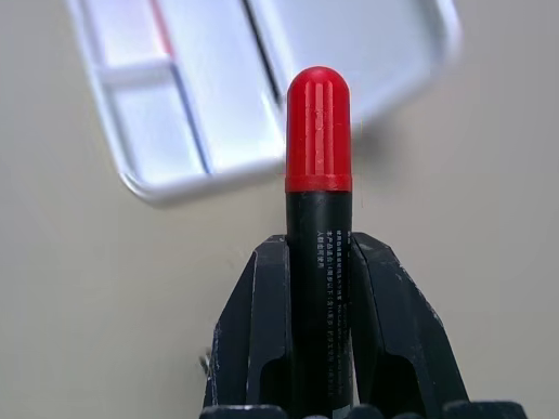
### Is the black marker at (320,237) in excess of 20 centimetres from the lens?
no

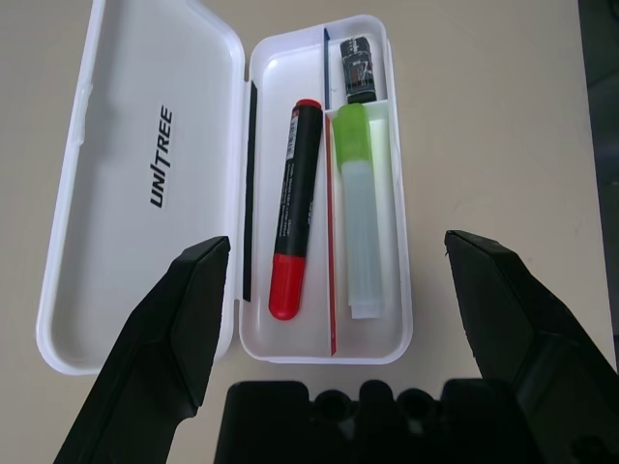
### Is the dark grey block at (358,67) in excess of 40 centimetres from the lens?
no

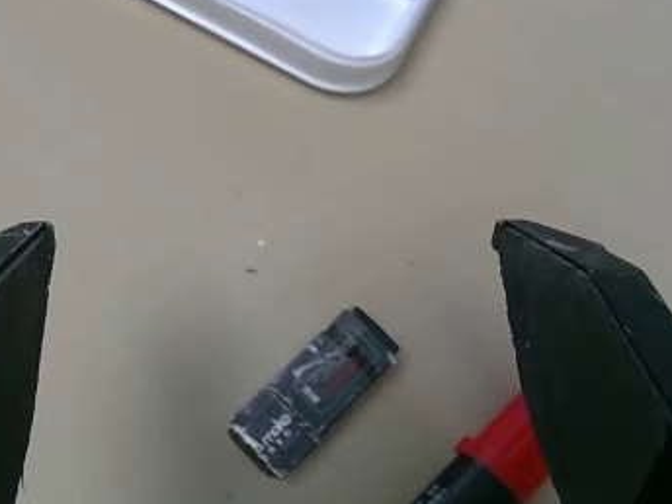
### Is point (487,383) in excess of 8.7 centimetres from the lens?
yes

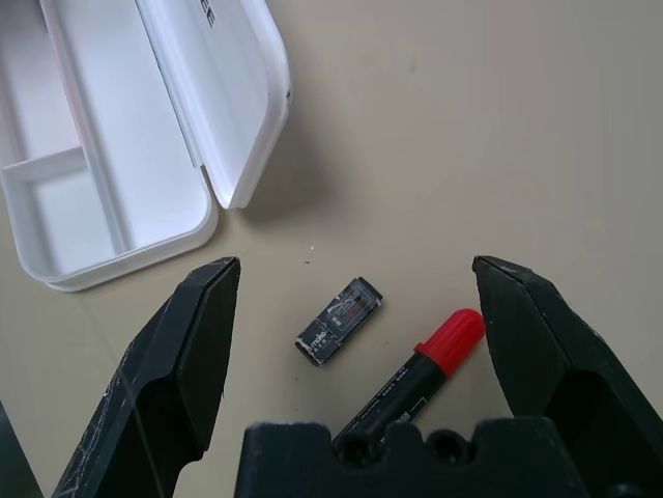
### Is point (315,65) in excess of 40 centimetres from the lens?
no

